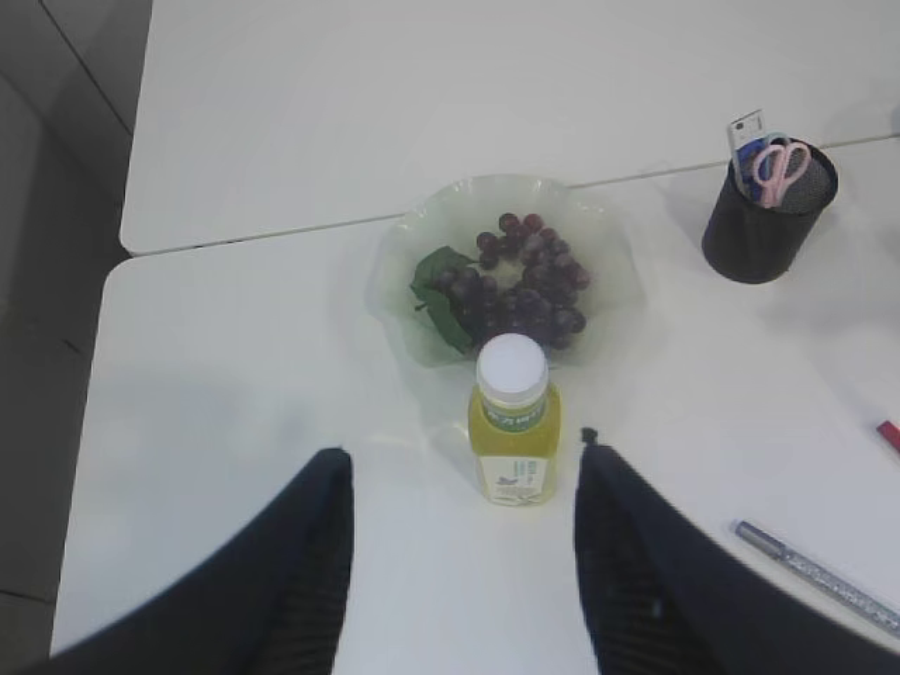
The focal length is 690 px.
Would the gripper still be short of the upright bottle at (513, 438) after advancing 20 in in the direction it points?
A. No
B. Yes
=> A. No
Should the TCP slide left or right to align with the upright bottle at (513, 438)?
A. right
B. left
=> A. right
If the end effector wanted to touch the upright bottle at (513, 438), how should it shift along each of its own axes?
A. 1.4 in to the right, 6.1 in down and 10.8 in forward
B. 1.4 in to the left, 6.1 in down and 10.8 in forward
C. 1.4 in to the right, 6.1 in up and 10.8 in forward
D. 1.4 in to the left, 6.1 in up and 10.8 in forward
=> A. 1.4 in to the right, 6.1 in down and 10.8 in forward
